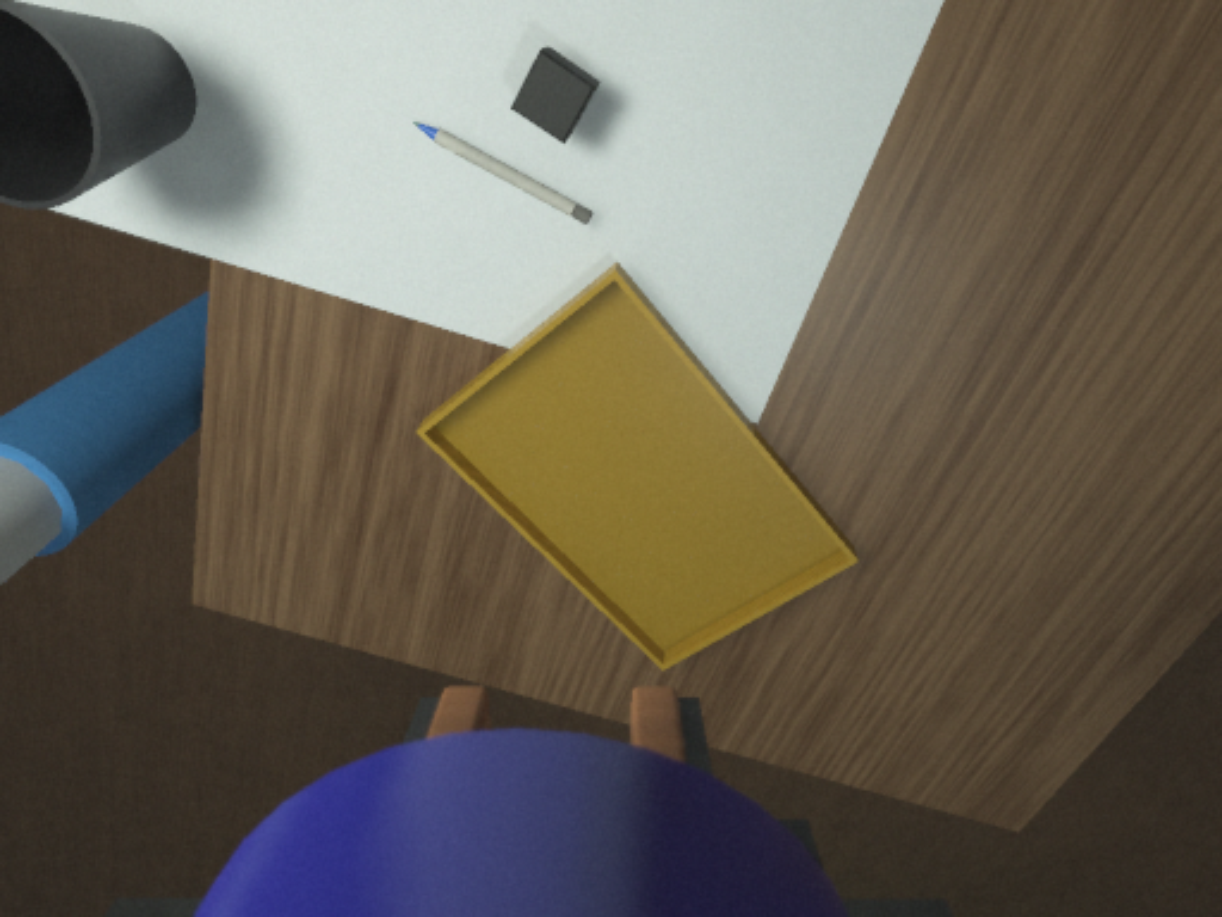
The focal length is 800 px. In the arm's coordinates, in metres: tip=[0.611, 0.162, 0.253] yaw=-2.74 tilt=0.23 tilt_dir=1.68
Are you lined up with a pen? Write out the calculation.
Pen: pixel (507, 173)
Spot straight below the gripper: (635, 254)
Offset right in the picture ≈ -0.066 m
Offset up in the picture ≈ 0.043 m
Picture right, in the arm's axes = (cos(yaw), sin(yaw)) = (cos(-2.74), sin(-2.74)) = (-0.920, -0.391)
Picture up, in the arm's axes = (-sin(yaw), cos(yaw)) = (0.391, -0.920)
Move = offset right · picture right + offset up · picture up = -0.066 · (-0.920, -0.391) + 0.043 · (0.391, -0.920) = (0.078, -0.014) m
New position = tip + move = (0.611, 0.162) + (0.078, -0.014) = (0.689, 0.148) m
Distance to move = √(0.078² + (-0.014)²) = 0.079 m
Lined up (within 0.02 m)? 0.079 ≥ 0.02, so no
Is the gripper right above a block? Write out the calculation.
Block: pixel (554, 94)
Spot straight below the gripper: (635, 254)
Offset right in the picture ≈ -0.037 m
Offset up in the picture ≈ 0.082 m
Picture right, in the arm's axes = (cos(yaw), sin(yaw)) = (cos(-2.74), sin(-2.74)) = (-0.920, -0.391)
Picture up, in the arm's axes = (-sin(yaw), cos(yaw)) = (0.391, -0.920)
Move = offset right · picture right + offset up · picture up = -0.037 · (-0.920, -0.391) + 0.082 · (0.391, -0.920) = (0.066, -0.061) m
New position = tip + move = (0.611, 0.162) + (0.066, -0.061) = (0.677, 0.101) m
Distance to move = √(0.066² + (-0.061)²) = 0.090 m
Lined up (within 0.02 m)? 0.090 ≥ 0.02, so no
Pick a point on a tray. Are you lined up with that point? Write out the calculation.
Tray: pixel (638, 474)
Spot straight below the gripper: (635, 254)
Offset right in the picture ≈ 0.003 m
Offset up in the picture ≈ -0.136 m
Picture right, in the arm's axes = (cos(yaw), sin(yaw)) = (cos(-2.74), sin(-2.74)) = (-0.920, -0.391)
Picture up, in the arm's axes = (-sin(yaw), cos(yaw)) = (0.391, -0.920)
Move = offset right · picture right + offset up · picture up = 0.003 · (-0.920, -0.391) + (-0.136) · (0.391, -0.920) = (-0.056, 0.124) m
New position = tip + move = (0.611, 0.162) + (-0.056, 0.124) = (0.555, 0.286) m
Distance to move = √((-0.056)² + 0.124²) = 0.136 m
Lined up (within 0.02 m)? 0.136 ≥ 0.02, so no
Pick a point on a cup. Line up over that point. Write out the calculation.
Cup: pixel (53, 108)
Spot straight below the gripper: (635, 254)
Offset right in the picture ≈ -0.282 m
Offset up in the picture ≈ 0.075 m
Picture right, in the arm's axes = (cos(yaw), sin(yaw)) = (cos(-2.74), sin(-2.74)) = (-0.920, -0.391)
Picture up, in the arm's axes = (-sin(yaw), cos(yaw)) = (0.391, -0.920)
Move = offset right · picture right + offset up · picture up = -0.282 · (-0.920, -0.391) + 0.075 · (0.391, -0.920) = (0.289, 0.041) m
New position = tip + move = (0.611, 0.162) + (0.289, 0.041) = (0.900, 0.203) m
Distance to move = √(0.289² + 0.041²) = 0.292 m
Already lined up (within 0.02 m)? 0.292 ≥ 0.02, so no
